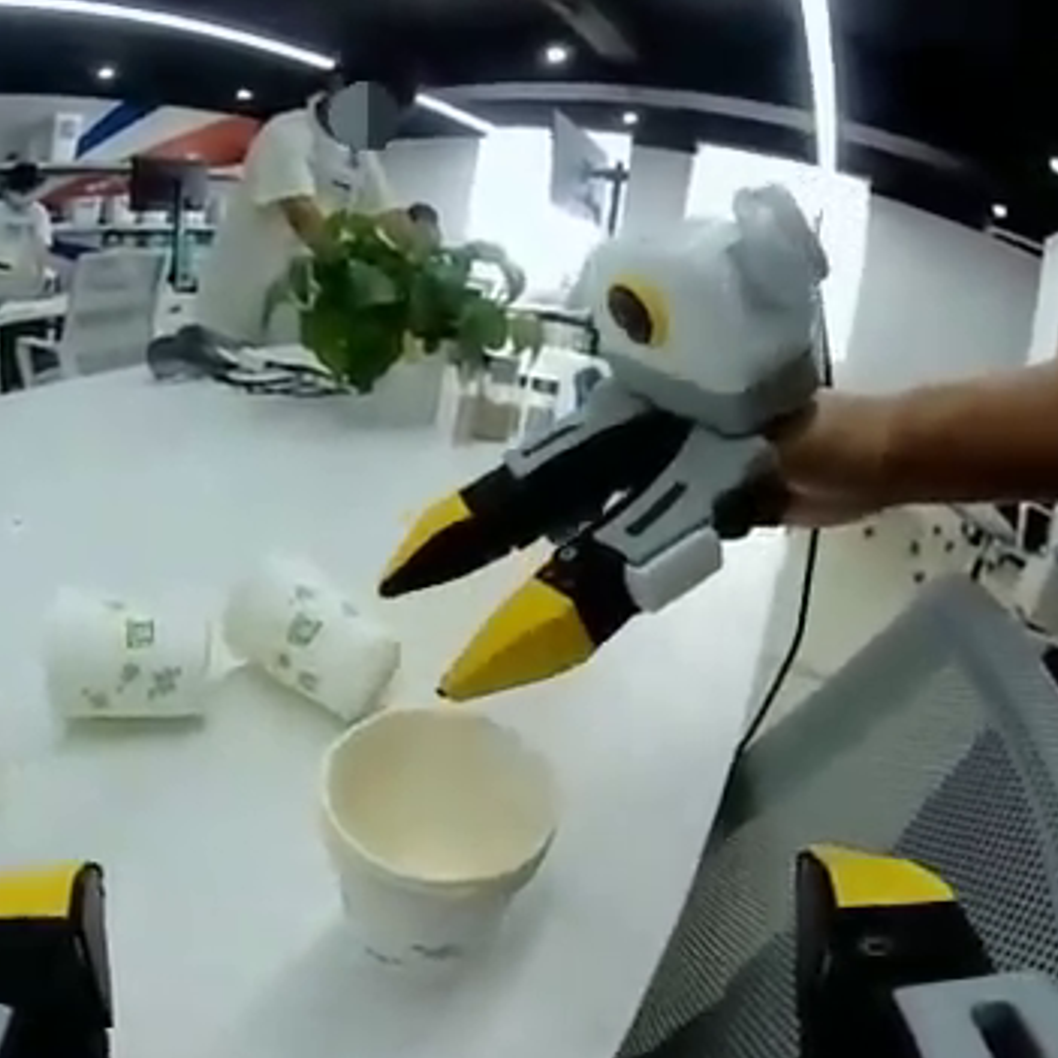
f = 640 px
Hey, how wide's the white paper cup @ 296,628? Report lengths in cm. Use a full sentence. A gripper closing on the white paper cup @ 296,628 needs an opening of about 5.8 centimetres.
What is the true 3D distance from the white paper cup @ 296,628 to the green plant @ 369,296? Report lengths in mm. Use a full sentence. The white paper cup @ 296,628 and the green plant @ 369,296 sit about 567 millimetres from each other.
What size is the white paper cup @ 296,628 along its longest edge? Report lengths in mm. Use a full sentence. The longest side of the white paper cup @ 296,628 is approximately 99 millimetres.
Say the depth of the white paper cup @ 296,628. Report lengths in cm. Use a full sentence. In this image, the depth of the white paper cup @ 296,628 is roughly 33.2 centimetres.
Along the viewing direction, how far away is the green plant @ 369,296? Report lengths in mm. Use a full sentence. In this image, the depth of the green plant @ 369,296 is roughly 756 millimetres.
